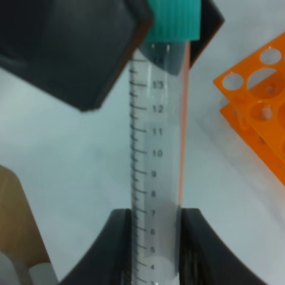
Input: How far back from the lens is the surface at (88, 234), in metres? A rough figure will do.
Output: 0.34 metres
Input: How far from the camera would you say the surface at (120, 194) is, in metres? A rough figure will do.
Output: 0.35 metres
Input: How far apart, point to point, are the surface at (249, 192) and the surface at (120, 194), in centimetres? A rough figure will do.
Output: 12 centimetres
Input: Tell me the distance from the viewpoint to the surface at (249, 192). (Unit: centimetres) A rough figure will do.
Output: 31 centimetres
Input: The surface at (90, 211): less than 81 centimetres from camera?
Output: yes
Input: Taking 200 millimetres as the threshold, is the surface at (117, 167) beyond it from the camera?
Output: yes
